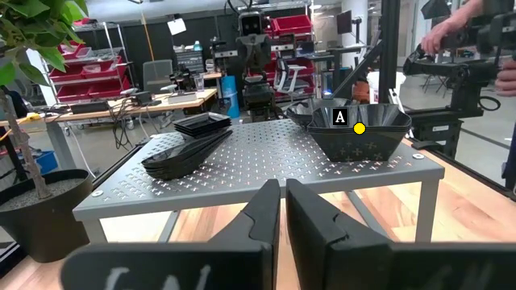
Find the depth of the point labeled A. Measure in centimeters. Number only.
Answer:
22.4
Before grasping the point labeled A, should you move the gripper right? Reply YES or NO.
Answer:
YES
